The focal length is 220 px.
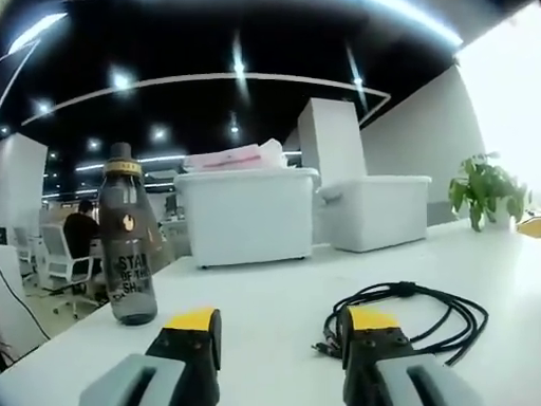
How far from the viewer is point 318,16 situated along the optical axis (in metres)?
1.69

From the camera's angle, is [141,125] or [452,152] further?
[141,125]

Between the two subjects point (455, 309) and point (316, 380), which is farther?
point (455, 309)

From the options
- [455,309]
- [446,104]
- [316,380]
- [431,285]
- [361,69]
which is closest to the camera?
[316,380]

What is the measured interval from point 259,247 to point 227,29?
2.43m

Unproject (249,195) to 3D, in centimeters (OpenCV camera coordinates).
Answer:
(-5.7, -2.2, 61.5)

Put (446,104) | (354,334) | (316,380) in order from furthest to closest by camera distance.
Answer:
(446,104), (316,380), (354,334)

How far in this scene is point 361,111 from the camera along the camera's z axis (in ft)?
11.85

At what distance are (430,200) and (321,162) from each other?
162.8cm

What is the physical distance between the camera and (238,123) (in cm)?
408.7

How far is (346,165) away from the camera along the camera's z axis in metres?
2.85

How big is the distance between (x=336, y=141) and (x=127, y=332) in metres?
3.05

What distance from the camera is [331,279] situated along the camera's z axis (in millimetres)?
409

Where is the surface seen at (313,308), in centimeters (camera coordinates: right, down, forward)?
(5.8, 14.6, 28.1)

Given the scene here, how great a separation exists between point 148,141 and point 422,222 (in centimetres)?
486.0

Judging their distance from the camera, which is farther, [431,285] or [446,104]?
[446,104]

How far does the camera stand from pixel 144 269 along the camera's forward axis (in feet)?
0.81

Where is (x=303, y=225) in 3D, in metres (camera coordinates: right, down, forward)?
(0.098, 0.067, 0.649)

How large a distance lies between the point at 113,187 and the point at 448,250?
0.72 meters

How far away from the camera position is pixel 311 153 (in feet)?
10.12

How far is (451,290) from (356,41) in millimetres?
2811

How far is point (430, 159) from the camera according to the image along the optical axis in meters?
2.42

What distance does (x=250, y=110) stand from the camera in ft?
12.19
